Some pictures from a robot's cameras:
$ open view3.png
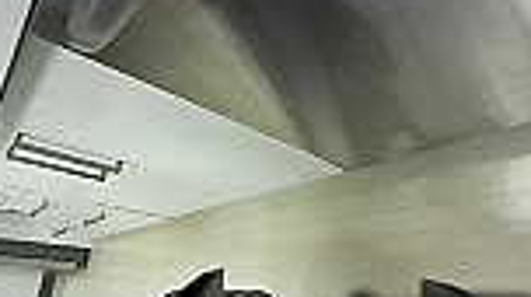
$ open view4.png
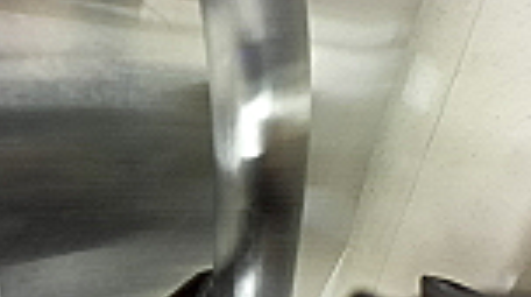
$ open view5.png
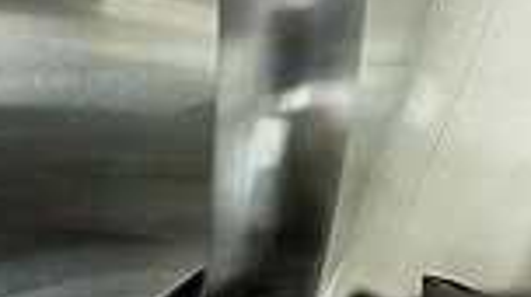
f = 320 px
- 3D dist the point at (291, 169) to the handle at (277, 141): 8 mm
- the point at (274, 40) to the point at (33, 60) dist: 104 mm
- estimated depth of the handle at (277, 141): 74 mm
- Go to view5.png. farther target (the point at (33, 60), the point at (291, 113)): the point at (33, 60)
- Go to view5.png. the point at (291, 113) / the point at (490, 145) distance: 786 mm
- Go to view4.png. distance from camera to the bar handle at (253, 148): 99 mm
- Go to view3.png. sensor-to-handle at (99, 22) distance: 295 mm
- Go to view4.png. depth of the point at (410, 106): 734 mm
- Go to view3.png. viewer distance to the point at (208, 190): 1045 mm
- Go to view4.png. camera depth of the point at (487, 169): 681 mm
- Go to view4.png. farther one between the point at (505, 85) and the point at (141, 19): the point at (505, 85)
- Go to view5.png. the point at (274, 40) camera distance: 69 mm
